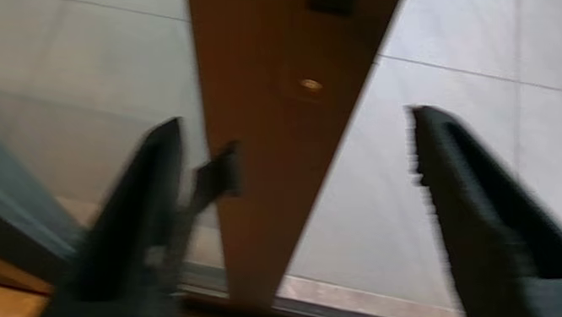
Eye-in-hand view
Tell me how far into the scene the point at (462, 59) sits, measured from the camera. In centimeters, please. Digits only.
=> 139.1
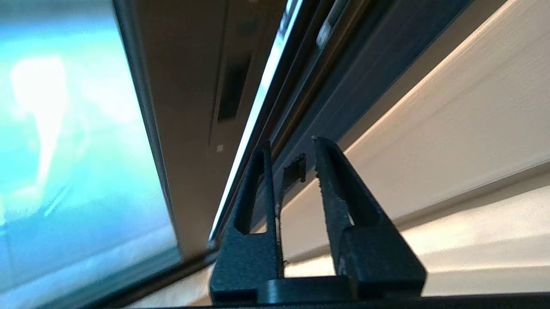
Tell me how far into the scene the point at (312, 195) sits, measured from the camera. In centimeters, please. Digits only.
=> 42.3
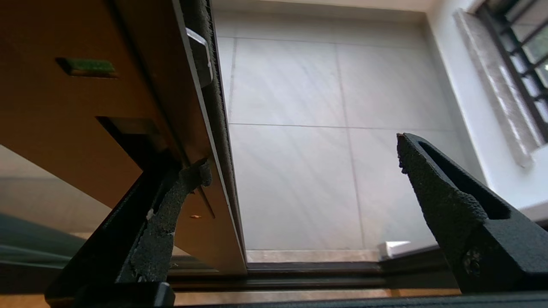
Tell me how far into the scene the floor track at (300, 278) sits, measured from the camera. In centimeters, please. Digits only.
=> 106.1
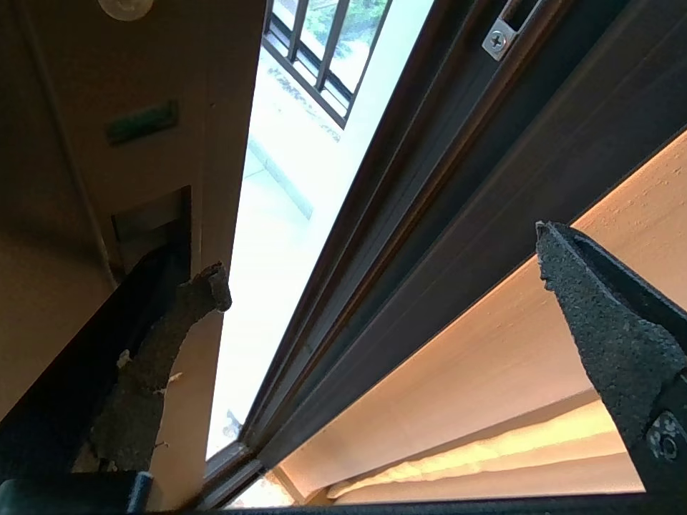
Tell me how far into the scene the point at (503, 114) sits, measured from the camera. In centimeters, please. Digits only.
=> 21.5
